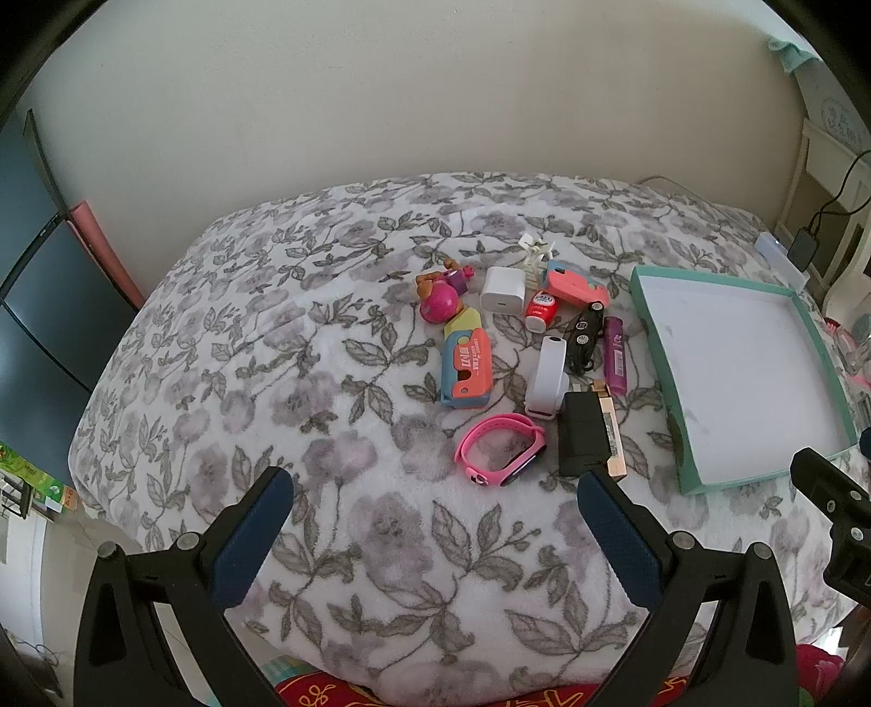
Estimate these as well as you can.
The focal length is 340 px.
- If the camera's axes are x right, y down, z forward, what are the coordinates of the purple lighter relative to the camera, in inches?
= (6.2, -0.5, 10.3)
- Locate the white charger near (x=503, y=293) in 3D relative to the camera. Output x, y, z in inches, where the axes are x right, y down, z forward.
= (2.6, -3.0, 11.9)
